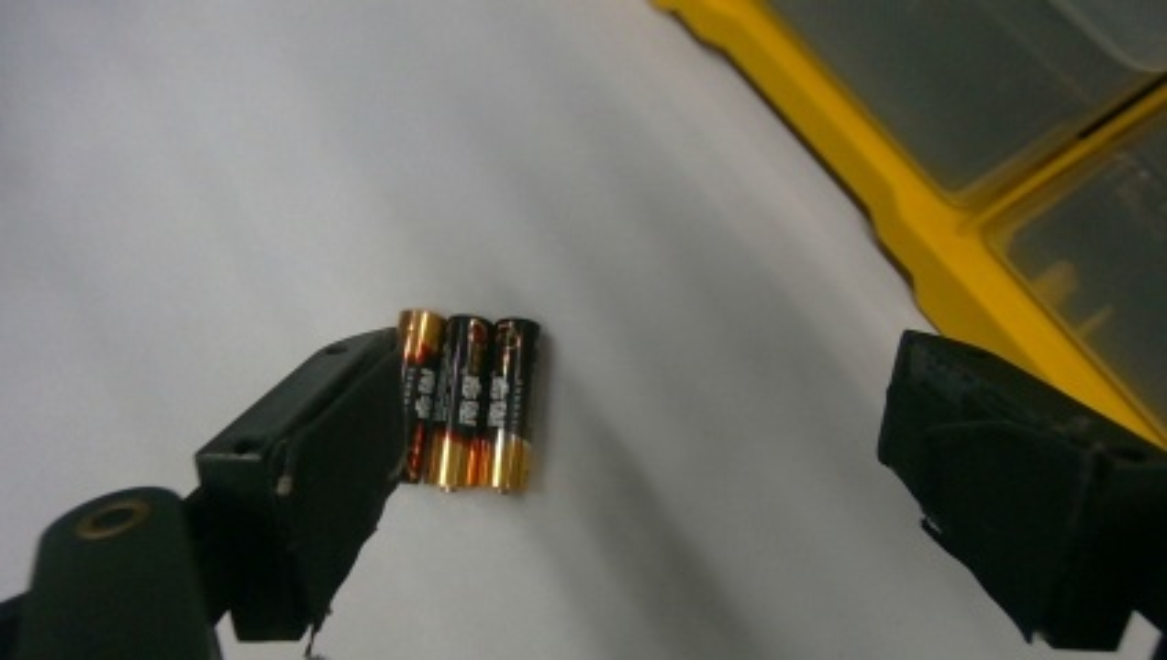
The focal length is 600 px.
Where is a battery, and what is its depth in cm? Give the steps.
Position in the image: (461, 405)
Edges: (449, 491), (471, 316)
Span in pixels = sqrt((471 - 449)**2 + (491 - 316)**2) = 176 px
Actual span ~ 4.9 cm
Depth = focal length * actual span / span in pixels = 600 * 4.9 / 176 = 16.7 cm
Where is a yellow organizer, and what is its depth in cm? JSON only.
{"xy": [978, 105], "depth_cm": 15.2}
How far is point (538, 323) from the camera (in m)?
0.177
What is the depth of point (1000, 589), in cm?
7.2
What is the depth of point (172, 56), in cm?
21.0
